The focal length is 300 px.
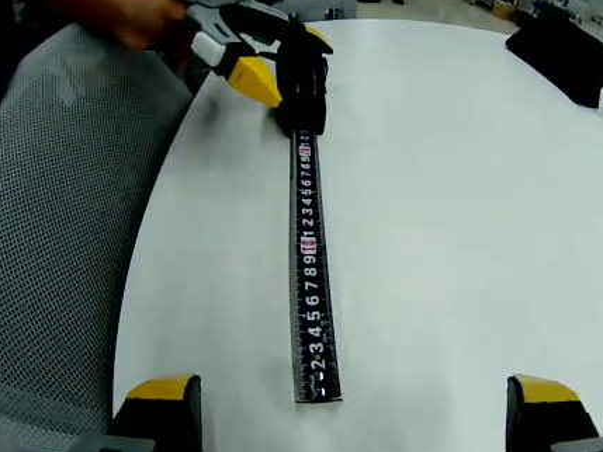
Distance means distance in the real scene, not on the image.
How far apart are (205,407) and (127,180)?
0.238 meters

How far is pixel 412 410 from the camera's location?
140mm

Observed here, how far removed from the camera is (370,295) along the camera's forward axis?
18.6cm

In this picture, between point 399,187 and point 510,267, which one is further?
point 399,187

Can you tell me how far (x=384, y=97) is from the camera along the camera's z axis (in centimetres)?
31.6

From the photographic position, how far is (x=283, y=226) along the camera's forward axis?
8.94 inches

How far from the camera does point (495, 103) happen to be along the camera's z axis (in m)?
0.301

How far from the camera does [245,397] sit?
0.521ft

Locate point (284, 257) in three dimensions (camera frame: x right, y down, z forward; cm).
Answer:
(-1.2, 2.2, 21.1)

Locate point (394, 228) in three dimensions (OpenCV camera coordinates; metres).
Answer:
(0.068, 0.001, 0.213)

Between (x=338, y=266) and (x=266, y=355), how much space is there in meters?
0.077

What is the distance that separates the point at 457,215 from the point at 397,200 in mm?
50

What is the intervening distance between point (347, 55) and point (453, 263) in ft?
1.175

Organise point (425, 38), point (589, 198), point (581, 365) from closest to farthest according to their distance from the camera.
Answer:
point (581, 365), point (589, 198), point (425, 38)

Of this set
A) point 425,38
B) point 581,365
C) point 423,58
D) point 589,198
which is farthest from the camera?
point 425,38

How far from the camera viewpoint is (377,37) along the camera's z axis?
44.3 cm

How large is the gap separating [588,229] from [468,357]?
186 millimetres

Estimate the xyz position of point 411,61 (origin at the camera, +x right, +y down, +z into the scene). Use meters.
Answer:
(0.154, -0.250, 0.375)

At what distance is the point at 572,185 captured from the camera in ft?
0.699

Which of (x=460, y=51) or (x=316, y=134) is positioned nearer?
(x=316, y=134)

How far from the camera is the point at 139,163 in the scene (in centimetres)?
29.8

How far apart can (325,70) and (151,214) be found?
0.677 ft

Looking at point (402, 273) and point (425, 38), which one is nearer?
point (402, 273)
